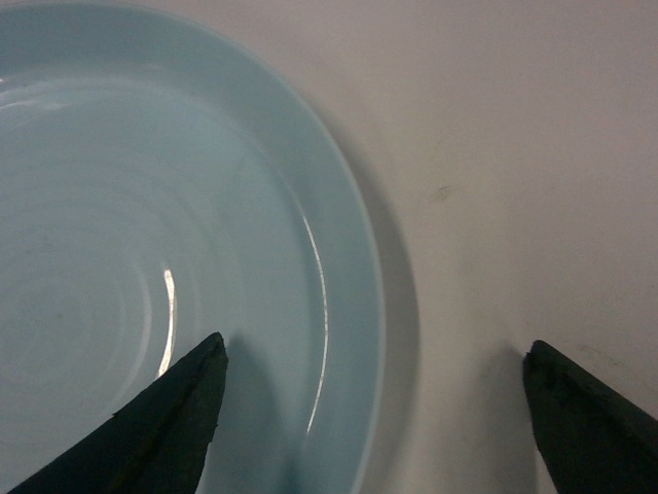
Is the blue tray at (134,237) located at the right of the gripper, in this picture?

nope

Give the along-axis distance from the fingertip plane to the blue tray at (134,237). Report lengths in mm. Tell me briefly.

Roughly 25 millimetres.

